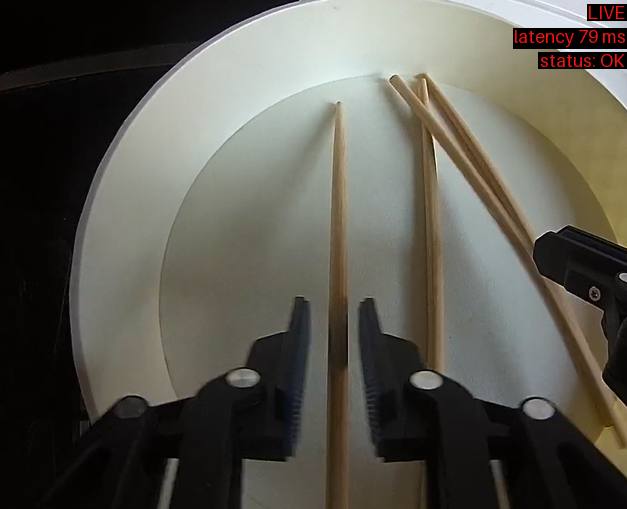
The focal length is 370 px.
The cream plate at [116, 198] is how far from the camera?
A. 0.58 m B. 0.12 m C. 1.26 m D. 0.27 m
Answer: B
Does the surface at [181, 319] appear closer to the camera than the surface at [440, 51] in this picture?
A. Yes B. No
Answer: A
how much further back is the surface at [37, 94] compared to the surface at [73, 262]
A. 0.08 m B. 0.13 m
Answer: B
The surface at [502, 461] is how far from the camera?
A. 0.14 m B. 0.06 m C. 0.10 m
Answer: B
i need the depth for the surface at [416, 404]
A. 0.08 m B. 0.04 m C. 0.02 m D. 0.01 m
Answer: A
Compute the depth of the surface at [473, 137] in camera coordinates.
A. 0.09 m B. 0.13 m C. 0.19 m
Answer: C
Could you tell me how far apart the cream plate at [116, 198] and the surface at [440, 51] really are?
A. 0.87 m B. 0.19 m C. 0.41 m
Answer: B
